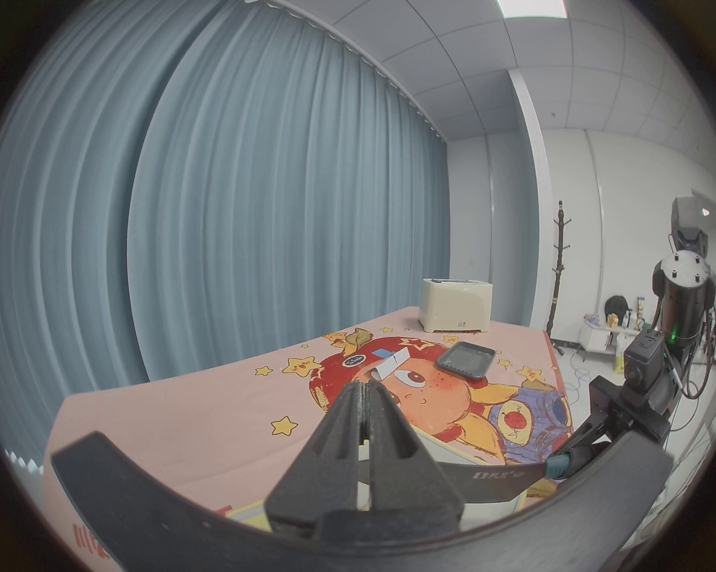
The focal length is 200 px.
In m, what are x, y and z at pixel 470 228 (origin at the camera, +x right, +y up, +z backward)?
(1.624, 0.809, -2.494)

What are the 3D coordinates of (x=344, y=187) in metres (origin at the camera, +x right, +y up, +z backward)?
(-0.087, 0.639, -1.194)

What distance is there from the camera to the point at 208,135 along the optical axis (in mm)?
587

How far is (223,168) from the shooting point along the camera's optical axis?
2.224ft

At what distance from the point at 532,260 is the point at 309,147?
2645 mm

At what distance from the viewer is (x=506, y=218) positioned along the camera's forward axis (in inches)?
83.96

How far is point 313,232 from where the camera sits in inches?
42.66

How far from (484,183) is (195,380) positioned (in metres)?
3.314

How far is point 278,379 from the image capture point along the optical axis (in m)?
0.331

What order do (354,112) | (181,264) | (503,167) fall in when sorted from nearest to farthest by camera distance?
1. (181,264)
2. (354,112)
3. (503,167)

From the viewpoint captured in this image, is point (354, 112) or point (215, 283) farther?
point (354, 112)

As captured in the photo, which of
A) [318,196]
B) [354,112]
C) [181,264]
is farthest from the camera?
[354,112]

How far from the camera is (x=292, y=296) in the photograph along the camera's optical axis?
1.020 m

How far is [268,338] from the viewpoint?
92.8cm

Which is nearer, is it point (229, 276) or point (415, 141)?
point (229, 276)

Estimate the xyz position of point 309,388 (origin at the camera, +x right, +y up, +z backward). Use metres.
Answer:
(-0.085, -0.185, -0.313)

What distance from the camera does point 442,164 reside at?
7.807ft

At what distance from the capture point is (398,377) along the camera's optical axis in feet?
1.156

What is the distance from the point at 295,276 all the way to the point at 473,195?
8.939ft

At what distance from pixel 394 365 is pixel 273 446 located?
0.268m

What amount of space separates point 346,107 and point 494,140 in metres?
2.365

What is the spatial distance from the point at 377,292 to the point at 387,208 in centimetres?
69.9

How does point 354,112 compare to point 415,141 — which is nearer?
point 354,112
